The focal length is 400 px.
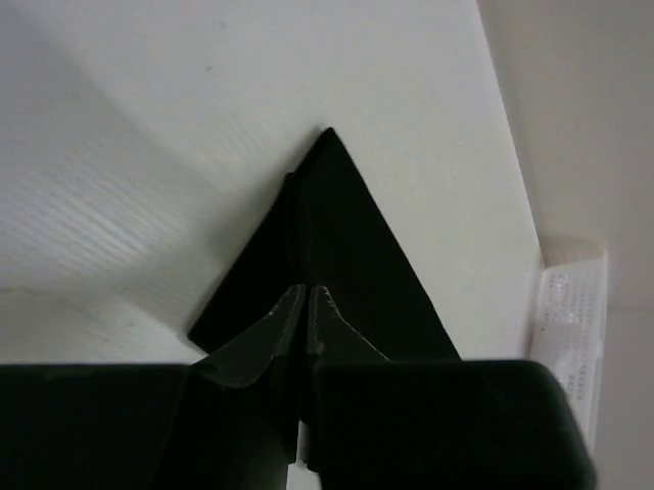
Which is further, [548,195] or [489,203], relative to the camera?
[548,195]

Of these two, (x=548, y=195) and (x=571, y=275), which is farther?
(x=571, y=275)

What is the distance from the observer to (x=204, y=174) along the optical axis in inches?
7.35

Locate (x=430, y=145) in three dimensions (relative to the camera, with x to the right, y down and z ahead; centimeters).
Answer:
(10.4, -9.8, 37.1)

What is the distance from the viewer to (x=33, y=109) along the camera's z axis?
0.13m

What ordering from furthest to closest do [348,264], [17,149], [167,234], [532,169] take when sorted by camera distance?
[532,169] > [348,264] > [167,234] > [17,149]

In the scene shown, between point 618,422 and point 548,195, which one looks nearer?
point 548,195

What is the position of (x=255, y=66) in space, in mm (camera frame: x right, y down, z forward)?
(-33, -96, 207)

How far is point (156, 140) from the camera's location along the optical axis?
168 millimetres

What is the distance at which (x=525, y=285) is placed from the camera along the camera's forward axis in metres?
0.69

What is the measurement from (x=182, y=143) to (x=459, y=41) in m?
0.36

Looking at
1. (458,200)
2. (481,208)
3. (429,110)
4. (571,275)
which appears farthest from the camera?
(571,275)

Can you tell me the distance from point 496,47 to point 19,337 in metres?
0.57

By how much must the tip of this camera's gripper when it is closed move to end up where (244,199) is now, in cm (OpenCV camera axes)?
(-3.4, -4.3, 5.6)

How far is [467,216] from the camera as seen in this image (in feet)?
1.50

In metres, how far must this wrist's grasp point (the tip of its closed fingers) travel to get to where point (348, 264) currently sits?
0.12

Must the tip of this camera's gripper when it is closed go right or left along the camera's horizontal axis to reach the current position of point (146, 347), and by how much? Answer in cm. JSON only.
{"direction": "left", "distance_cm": 6.9}

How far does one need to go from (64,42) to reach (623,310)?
3.578 feet

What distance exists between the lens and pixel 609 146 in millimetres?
566

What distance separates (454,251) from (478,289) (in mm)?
101

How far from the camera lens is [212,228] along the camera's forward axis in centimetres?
19.1

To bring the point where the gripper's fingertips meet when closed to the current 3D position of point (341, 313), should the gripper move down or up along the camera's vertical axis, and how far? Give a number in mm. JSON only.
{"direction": "down", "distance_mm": 25}

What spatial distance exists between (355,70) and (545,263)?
719 millimetres

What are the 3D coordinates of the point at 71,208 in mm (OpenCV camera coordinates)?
(-90, -15, 144)

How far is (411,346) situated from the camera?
350 mm

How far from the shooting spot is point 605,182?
620 mm

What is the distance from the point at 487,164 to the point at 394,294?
0.28 m
